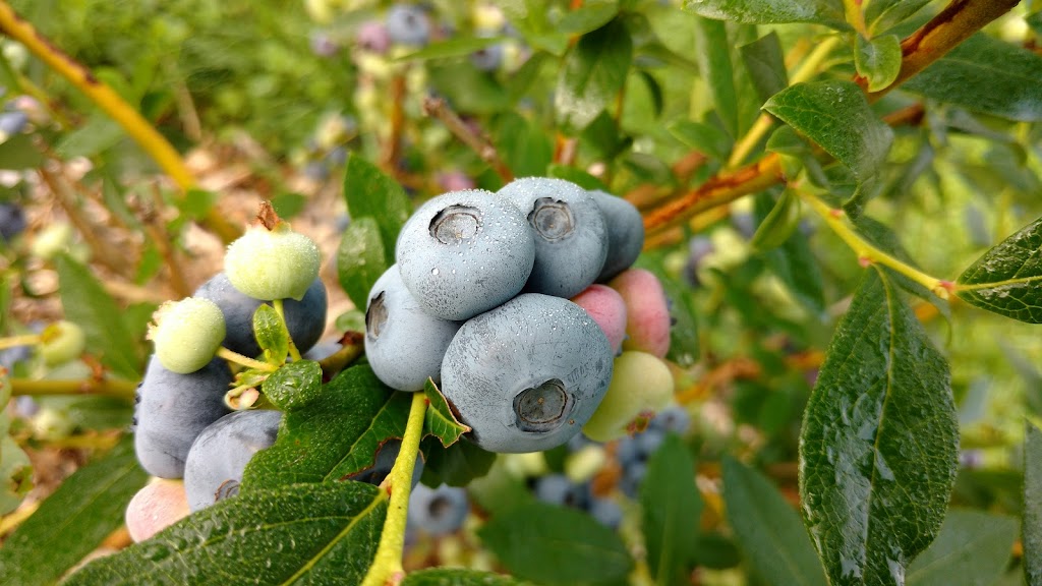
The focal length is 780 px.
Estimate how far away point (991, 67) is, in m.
0.11
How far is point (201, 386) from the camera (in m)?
0.09
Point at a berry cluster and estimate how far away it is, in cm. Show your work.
Pixel: (524, 312)
Edges: (383, 276), (663, 352)
Size in pixels = √((663 − 383)² + (352 − 276)²) = 290 px
Real size ≈ 3.1 cm
Distance = focal length × real size ÷ size in pixels = 780 × 3.1 ÷ 290 = 8.3 cm
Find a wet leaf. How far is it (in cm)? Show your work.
Pixel: (257, 541)
Edges: (67, 582), (383, 519)
Size in pixels = √((383 − 67)² + (582 − 519)²) = 322 px
Real size ≈ 3.0 cm
Distance = focal length × real size ÷ size in pixels = 780 × 3.0 ÷ 322 = 7.3 cm
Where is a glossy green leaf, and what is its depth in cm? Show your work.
Pixel: (333, 431)
Edges: (243, 488), (409, 394)
Size in pixels = √((409 − 243)² + (488 − 394)²) = 191 px
Real size ≈ 2.0 cm
Distance = focal length × real size ÷ size in pixels = 780 × 2.0 ÷ 191 = 8.2 cm
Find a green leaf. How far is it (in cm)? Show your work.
Pixel: (877, 442)
Edges: (868, 582), (886, 276)
Size in pixels = √((886 − 868)² + (582 − 276)²) = 307 px
Real size ≈ 3.4 cm
Distance = focal length × real size ÷ size in pixels = 780 × 3.4 ÷ 307 = 8.6 cm
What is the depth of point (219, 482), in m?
0.08
